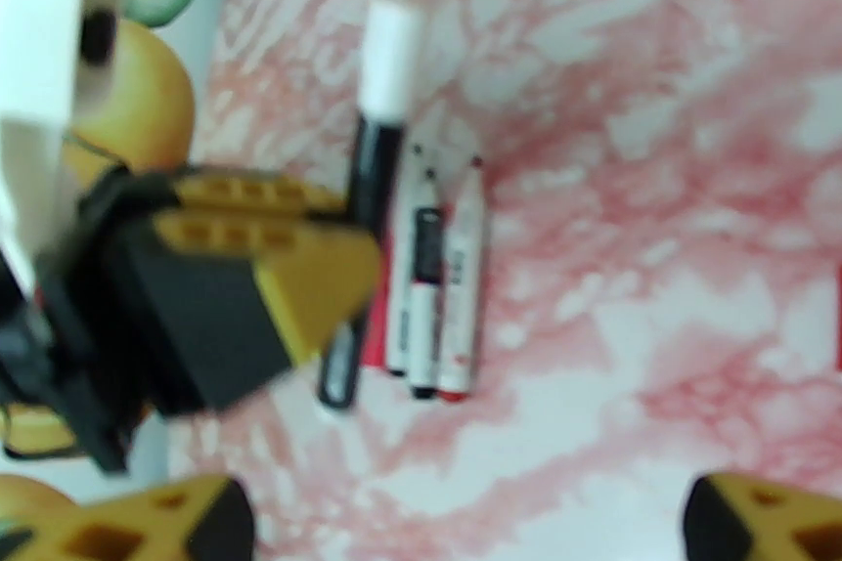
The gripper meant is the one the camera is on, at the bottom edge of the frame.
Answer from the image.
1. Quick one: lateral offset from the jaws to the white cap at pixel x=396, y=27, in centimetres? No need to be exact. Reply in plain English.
To line the gripper up with the white cap at pixel x=396, y=27, it needs to move 2 centimetres left.
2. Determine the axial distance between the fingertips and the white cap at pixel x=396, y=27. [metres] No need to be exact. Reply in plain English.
Counting only the direction the gripper points, the white cap at pixel x=396, y=27 is ahead of the jaw tips by 0.11 metres.
